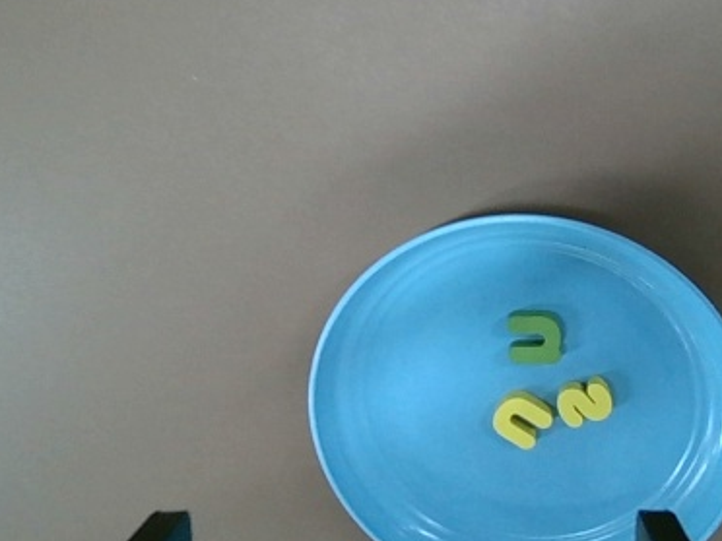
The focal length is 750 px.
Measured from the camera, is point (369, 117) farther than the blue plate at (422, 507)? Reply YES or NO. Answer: NO
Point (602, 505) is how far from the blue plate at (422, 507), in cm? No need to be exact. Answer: I'd say 9 centimeters.
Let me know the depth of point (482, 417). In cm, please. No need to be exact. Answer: It's about 36 centimeters away.
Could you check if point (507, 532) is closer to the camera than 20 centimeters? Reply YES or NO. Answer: NO
